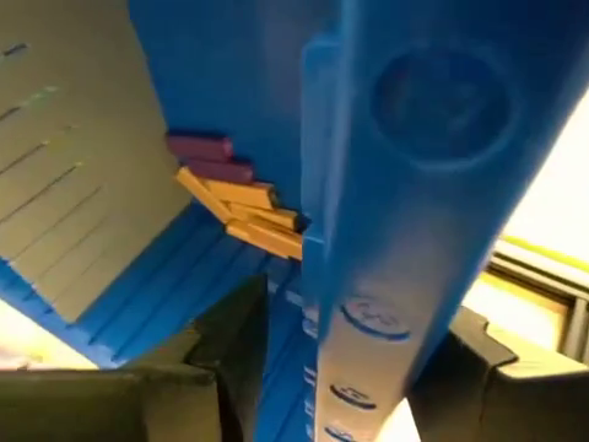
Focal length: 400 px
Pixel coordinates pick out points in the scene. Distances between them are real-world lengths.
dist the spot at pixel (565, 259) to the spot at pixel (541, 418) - 418 mm
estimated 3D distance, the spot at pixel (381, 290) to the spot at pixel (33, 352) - 432 mm
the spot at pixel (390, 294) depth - 63 mm
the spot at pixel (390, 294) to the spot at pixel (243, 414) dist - 37 mm
